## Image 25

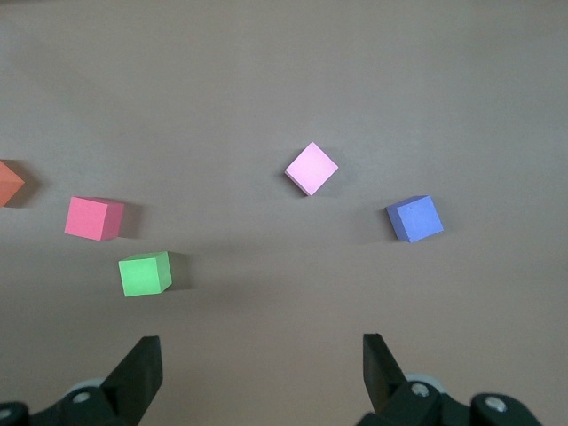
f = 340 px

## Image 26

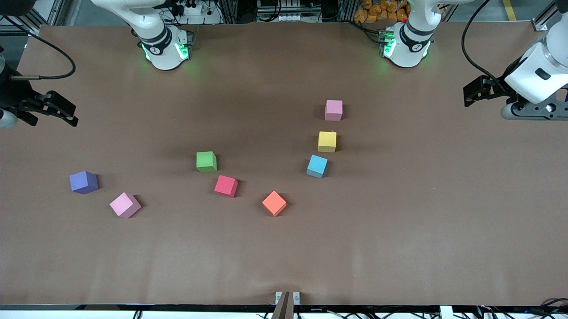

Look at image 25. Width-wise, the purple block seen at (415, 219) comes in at 0.07 m.
